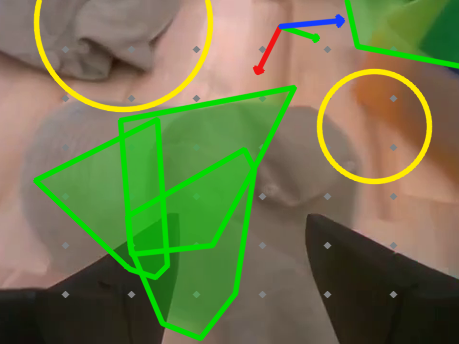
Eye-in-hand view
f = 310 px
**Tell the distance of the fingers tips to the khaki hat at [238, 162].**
83 mm

